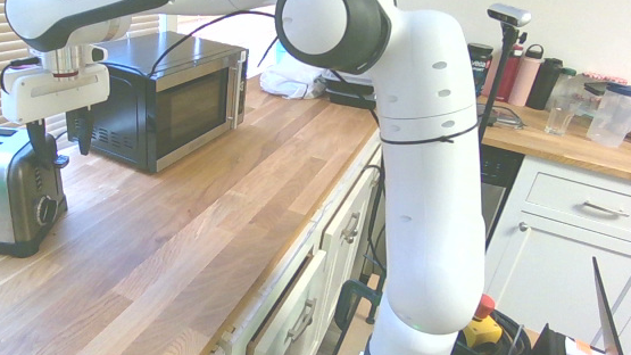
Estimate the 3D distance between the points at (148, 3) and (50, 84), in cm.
30.1
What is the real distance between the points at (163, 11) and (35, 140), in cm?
36.5
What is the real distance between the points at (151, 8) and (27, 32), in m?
0.177
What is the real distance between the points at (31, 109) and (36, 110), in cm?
1.1
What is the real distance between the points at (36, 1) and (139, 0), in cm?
14.3
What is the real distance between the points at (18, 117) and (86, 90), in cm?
13.8
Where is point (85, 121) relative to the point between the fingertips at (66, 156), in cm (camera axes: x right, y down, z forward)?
3.3, -6.5, 0.6
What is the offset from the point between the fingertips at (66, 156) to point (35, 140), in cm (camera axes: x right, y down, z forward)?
-2.3, -2.7, -6.5
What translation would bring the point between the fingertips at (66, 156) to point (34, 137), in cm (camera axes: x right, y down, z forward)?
-2.3, -3.2, -6.9
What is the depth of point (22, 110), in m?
0.705
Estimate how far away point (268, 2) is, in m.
0.550
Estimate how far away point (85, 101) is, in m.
0.817
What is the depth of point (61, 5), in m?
0.567
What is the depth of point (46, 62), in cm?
71.9
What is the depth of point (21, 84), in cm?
69.2
